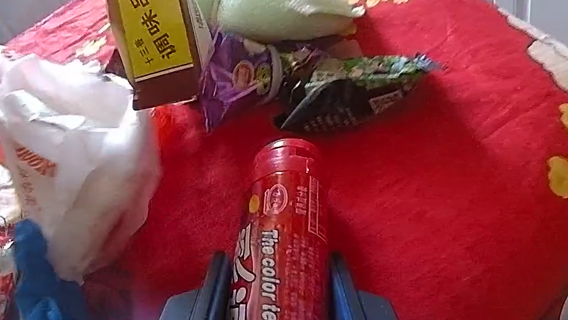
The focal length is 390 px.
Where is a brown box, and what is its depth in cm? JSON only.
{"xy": [154, 29], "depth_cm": 12.7}
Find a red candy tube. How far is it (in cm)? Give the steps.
Location: (285, 279)
Opposite edges: (233, 271), (329, 281)
Span in the image = √((329 - 233)² + (281 - 271)²) = 97 px
Physical span ≈ 2.7 cm
Distance = focal length · physical span / span in the image = 390 · 2.7 / 97 = 10.9 cm
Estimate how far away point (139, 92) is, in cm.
13.4
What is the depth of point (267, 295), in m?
0.097
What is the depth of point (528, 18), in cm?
58.0
